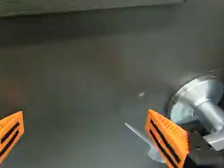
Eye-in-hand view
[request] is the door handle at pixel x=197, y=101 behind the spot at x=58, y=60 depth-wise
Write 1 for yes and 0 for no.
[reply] 1
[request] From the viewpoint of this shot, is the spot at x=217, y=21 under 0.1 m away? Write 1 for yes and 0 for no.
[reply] 0
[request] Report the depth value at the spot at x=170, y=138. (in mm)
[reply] I'd say 147 mm.
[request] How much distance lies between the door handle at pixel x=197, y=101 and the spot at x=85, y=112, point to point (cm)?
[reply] It's about 15.7 cm.
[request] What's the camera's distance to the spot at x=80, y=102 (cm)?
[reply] The spot at x=80, y=102 sits about 19.4 cm away.
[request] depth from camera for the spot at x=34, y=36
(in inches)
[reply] Approximately 5.2 in.
